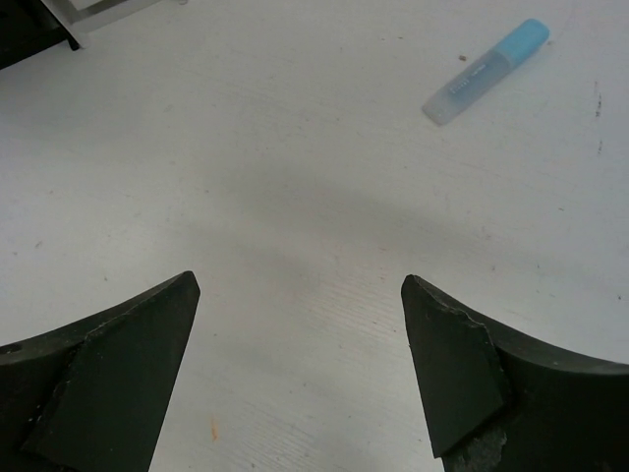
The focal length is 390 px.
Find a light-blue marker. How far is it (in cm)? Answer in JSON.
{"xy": [525, 39], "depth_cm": 30.2}
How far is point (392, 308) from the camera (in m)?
0.263
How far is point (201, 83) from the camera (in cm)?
33.4
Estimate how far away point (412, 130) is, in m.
0.303
